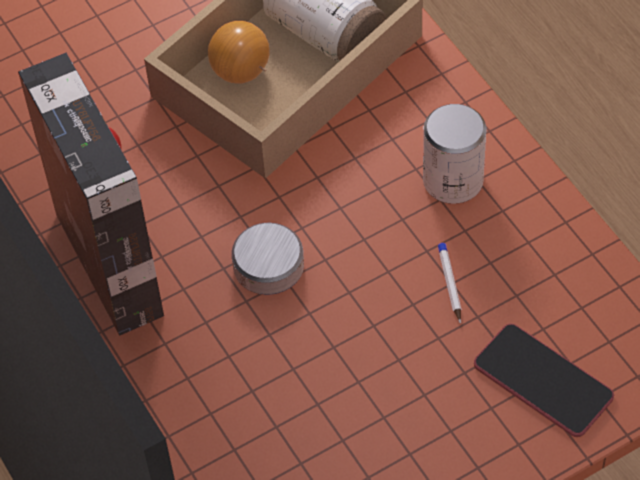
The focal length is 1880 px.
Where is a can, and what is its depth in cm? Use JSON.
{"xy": [267, 258], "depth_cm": 221.4}
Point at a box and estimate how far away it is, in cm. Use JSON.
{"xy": [93, 192], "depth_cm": 197.4}
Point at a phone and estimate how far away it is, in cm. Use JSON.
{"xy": [544, 380], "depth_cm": 213.9}
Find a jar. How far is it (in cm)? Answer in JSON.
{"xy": [327, 22], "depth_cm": 235.5}
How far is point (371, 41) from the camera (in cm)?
234.1
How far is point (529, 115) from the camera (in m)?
3.346
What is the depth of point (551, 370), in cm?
214.6
